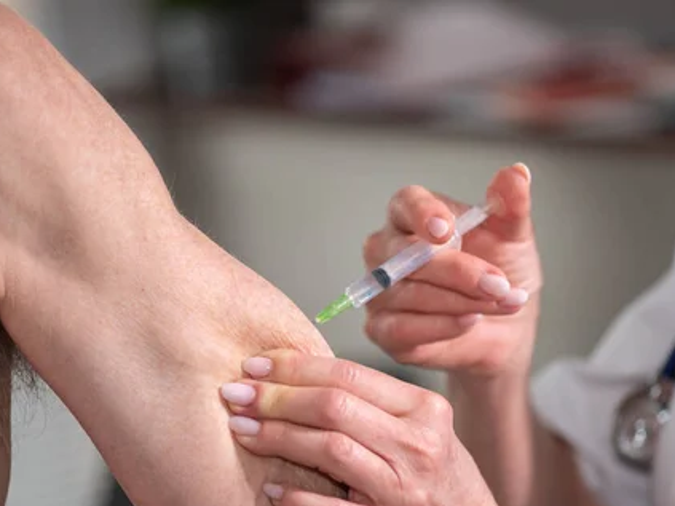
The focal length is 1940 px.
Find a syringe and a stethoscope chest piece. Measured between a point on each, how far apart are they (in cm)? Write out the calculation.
Syringe: at (401, 265), depth ≈ 92.7 cm
Stethoscope chest piece: at (642, 423), depth ≈ 106.1 cm
Difference across the image ≈ 15.6 cm
Depth difference = 106.1 - 92.7 = 13.4 cm
Total distance = sqrt(difference across the image^2 + depth difference^2) = sqrt(15.6^2 + 13.4^2) = 20.6 cm
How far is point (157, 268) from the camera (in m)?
0.832
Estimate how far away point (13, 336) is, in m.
0.830
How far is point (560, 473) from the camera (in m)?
1.125
